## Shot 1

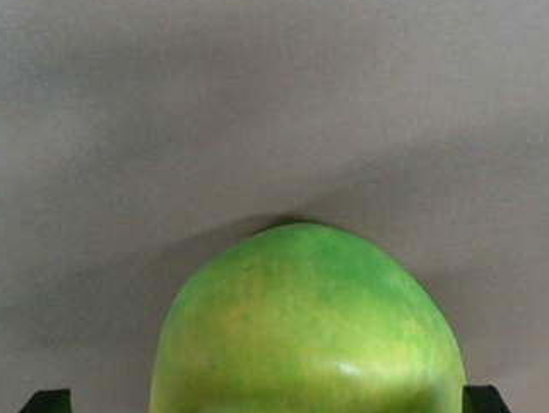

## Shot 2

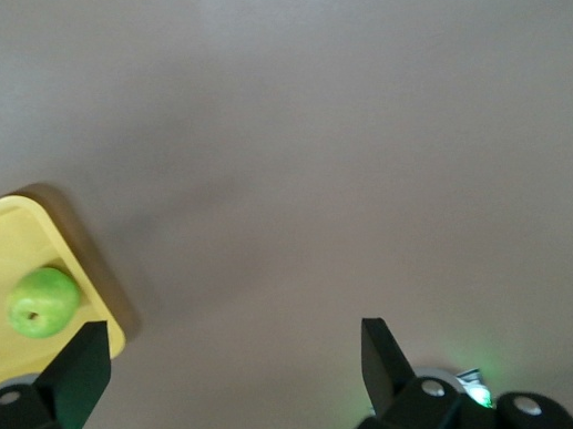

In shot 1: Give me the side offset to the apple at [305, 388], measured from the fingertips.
right: 9 mm

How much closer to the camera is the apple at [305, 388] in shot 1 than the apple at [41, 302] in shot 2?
366 mm

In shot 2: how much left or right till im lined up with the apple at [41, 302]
left: 251 mm

